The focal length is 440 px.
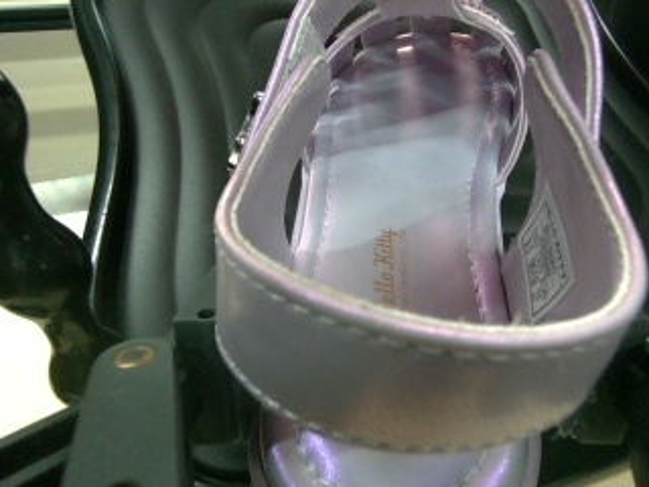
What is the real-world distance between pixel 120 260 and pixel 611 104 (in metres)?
0.240

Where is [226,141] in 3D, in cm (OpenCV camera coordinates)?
(-4.2, -4.4, 19.2)

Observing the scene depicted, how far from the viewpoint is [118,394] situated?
0.204 ft

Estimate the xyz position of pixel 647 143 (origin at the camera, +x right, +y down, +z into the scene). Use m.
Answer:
(0.158, -0.049, 0.205)

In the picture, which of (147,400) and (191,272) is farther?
(191,272)

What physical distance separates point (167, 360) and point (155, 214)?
0.360 feet

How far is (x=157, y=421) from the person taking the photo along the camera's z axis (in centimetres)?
5.7

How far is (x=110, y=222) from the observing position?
0.515ft

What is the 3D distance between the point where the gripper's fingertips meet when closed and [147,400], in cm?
6.7

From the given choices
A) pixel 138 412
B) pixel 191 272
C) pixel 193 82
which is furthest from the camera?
pixel 193 82

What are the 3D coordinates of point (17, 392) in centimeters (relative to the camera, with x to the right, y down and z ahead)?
(-17.7, 8.6, 26.3)

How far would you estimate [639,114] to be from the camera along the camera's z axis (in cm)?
21.3

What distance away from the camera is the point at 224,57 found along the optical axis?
0.215 metres

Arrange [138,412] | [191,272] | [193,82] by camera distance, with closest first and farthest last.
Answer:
[138,412], [191,272], [193,82]

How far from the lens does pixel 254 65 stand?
0.215 metres

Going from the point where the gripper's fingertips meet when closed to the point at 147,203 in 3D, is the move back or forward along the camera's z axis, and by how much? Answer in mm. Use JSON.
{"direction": "forward", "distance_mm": 56}

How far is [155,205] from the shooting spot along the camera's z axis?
0.555 ft

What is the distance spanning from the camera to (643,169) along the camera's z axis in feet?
0.650

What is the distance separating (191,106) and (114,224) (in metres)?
0.069

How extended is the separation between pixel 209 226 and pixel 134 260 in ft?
0.095

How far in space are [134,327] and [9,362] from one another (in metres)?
0.197

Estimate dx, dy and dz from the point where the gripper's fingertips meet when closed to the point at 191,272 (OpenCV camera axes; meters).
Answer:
(-0.063, 0.003, 0.045)

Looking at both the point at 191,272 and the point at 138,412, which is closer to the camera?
the point at 138,412

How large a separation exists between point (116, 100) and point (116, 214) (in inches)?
2.13

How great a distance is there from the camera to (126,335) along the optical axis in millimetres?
141
